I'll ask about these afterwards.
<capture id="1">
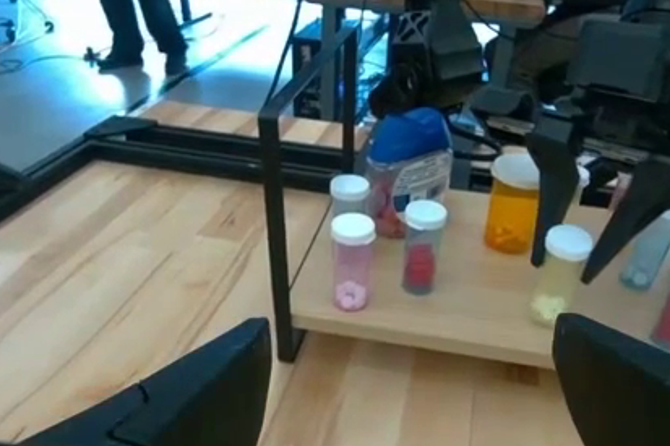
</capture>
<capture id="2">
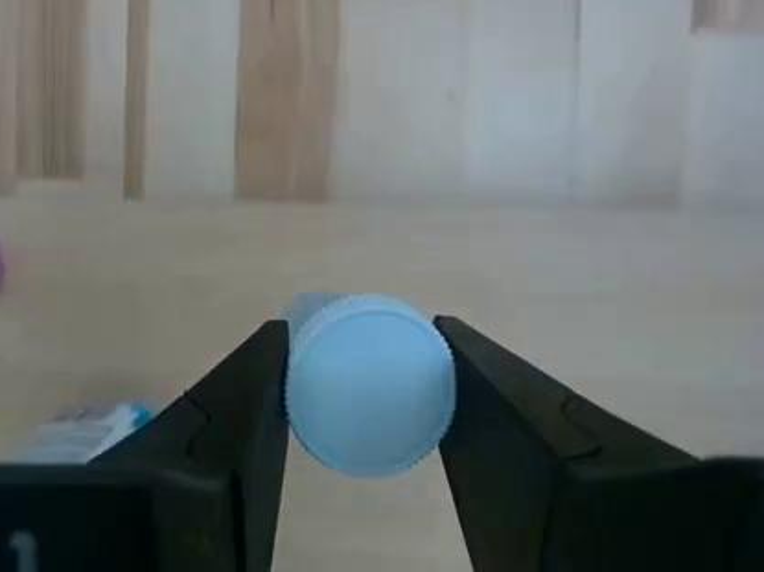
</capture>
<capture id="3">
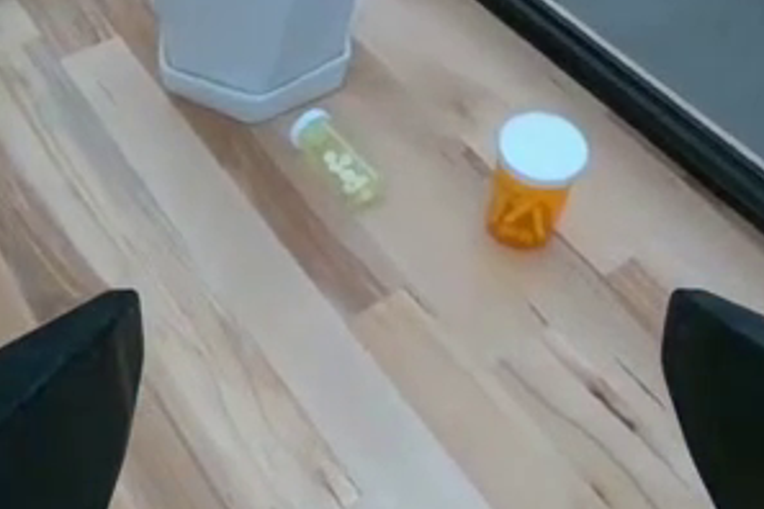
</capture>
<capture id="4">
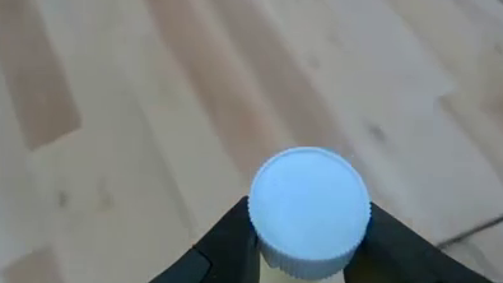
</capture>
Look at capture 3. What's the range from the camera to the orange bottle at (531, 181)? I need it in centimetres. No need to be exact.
42
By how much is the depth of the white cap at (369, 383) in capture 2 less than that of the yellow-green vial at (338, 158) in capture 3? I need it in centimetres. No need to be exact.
41
